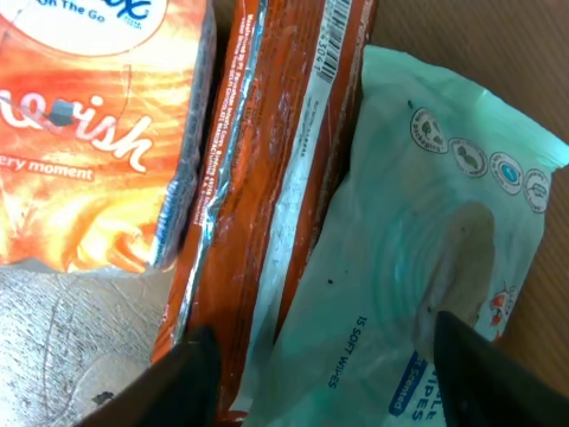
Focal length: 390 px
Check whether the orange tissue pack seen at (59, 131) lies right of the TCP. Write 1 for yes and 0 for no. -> 0
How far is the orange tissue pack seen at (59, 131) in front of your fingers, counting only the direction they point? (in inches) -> 0.4 in
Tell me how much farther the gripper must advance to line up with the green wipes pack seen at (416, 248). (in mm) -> 17 mm
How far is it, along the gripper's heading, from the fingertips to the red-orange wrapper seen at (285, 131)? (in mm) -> 28 mm
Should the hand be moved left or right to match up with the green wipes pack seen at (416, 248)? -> Right
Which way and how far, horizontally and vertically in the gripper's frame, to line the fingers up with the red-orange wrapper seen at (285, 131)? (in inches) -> 0.3 in left; 1.9 in up
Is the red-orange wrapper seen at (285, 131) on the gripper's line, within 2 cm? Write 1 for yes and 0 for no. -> 0
